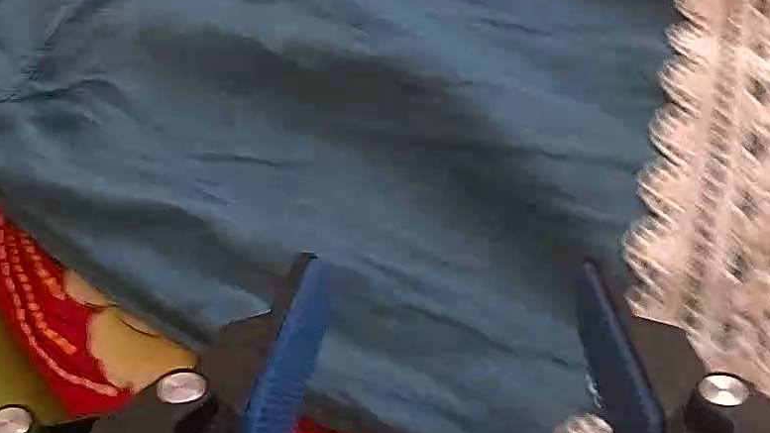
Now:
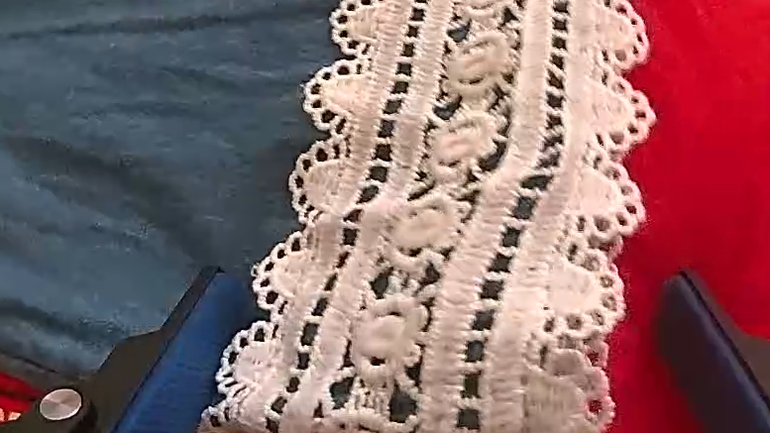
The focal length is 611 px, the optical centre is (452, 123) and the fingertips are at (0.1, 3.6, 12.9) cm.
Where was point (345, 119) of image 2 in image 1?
[660, 272]
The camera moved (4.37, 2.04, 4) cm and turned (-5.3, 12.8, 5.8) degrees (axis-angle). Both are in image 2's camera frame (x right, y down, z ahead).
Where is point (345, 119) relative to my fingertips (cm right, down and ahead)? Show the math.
Match in image 1: (660, 272)
Lens distortion: too large to triangulate
Estimated depth ≈ 12.0 cm
Right of the camera = (x - centre x) × depth / focal length = (345 - 452) × 12.0 / 611 = -2.1 cm
Down from the camera = (y - centre y) × depth / focal length = (119 - 123) × 12.0 / 611 = -0.1 cm
Offset = (right, down, depth) - fingertips = (-2.1, -0.1, 12.0) - (0.1, 3.6, 12.9) = (-2.2, -3.7, -0.9) cm
Would the fingertips close on that exact spot? no
